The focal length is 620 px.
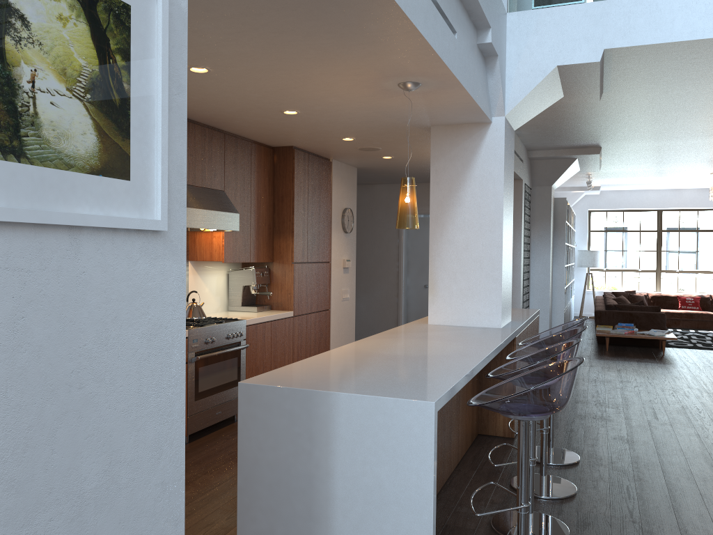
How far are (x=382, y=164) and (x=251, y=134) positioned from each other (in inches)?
84.7

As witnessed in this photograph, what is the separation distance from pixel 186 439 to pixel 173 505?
11.7 feet

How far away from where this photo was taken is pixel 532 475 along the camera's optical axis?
10.6 feet

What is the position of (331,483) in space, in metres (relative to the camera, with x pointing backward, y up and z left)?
(-2.60, -0.91, 0.11)

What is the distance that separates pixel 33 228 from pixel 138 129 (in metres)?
0.29

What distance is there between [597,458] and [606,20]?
3.21m

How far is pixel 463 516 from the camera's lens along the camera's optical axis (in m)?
3.40

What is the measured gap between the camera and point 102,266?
3.58ft

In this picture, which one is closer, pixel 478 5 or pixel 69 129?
pixel 69 129

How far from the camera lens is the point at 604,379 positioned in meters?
7.25

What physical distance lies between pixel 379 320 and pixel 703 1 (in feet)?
20.1

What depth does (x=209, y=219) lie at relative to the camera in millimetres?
4914

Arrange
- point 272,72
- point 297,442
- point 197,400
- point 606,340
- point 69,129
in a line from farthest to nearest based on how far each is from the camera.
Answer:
1. point 606,340
2. point 197,400
3. point 272,72
4. point 297,442
5. point 69,129

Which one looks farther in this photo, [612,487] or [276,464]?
[612,487]

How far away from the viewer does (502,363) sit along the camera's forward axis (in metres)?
4.86

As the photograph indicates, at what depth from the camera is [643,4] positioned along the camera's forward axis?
14.8 ft

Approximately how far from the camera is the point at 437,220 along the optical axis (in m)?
5.10

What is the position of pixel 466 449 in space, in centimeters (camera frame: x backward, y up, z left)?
(-449, -132, -80)

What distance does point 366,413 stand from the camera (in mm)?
2537

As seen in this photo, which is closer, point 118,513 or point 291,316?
point 118,513

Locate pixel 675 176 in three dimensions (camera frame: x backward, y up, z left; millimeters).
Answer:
(-11849, 1744, -6126)

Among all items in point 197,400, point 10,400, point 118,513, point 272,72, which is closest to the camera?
point 10,400

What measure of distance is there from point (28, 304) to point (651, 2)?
191 inches
